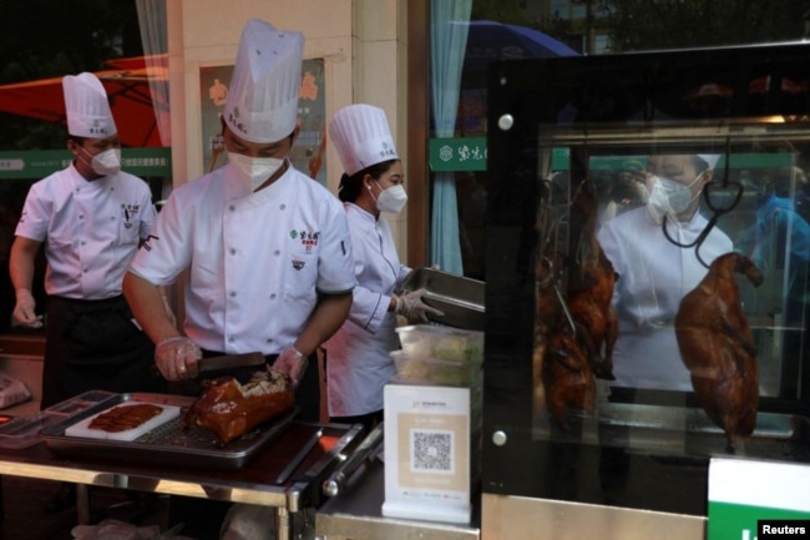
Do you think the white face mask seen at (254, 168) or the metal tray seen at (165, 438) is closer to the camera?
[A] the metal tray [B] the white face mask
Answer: A
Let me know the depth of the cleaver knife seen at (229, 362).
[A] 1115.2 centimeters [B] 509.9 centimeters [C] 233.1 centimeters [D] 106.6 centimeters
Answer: C
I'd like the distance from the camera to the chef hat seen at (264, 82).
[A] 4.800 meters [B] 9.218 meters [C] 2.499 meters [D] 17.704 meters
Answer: C
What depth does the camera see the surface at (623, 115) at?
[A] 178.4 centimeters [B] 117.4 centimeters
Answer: A
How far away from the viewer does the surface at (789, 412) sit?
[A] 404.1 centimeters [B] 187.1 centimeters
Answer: B
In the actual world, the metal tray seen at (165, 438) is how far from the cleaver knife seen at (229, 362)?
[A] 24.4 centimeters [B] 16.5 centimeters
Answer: A
